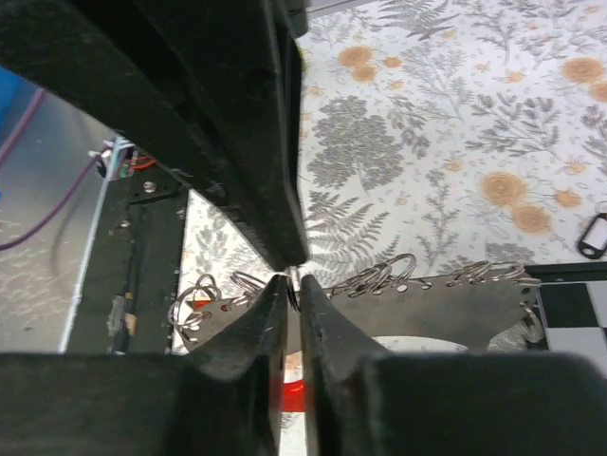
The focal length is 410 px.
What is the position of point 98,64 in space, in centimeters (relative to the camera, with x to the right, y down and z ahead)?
(-4.0, -3.2, 7.9)

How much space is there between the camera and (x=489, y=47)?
503mm

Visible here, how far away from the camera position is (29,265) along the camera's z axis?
497 millimetres

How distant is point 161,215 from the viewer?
486mm

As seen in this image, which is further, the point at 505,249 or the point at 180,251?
the point at 180,251

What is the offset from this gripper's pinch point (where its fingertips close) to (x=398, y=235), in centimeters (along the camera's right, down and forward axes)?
(9.5, -1.3, 24.8)

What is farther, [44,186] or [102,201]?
[44,186]

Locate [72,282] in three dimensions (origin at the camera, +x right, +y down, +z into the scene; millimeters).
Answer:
(-266, 63, 464)

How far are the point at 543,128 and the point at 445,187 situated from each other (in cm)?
12.1

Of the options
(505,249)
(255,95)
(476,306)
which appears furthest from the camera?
(505,249)

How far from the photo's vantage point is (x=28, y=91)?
72.9 cm

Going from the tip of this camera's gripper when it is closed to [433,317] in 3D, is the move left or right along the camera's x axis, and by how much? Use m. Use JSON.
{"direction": "right", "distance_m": 0.059}

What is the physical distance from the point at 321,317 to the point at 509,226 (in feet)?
1.083

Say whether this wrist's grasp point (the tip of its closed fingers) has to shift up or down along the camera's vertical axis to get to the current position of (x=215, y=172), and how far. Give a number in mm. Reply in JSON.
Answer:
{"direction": "up", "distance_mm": 36}

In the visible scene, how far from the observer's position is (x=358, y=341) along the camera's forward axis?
0.279ft

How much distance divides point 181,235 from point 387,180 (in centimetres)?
23.6

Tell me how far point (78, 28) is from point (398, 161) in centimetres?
40.2

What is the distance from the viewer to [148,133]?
102 millimetres

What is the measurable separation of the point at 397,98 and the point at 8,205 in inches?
21.88

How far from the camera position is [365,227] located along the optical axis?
41.1 centimetres

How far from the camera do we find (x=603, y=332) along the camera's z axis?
293 mm

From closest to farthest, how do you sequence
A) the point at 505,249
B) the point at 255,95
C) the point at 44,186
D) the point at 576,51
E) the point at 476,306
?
the point at 255,95 → the point at 476,306 → the point at 505,249 → the point at 576,51 → the point at 44,186

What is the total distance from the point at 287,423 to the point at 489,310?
0.717ft

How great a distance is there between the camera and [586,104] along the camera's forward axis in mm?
424

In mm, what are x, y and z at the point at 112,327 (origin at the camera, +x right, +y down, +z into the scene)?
(-198, 103, 418)

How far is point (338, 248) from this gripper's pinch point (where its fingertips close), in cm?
26.0

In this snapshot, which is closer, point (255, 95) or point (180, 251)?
point (255, 95)
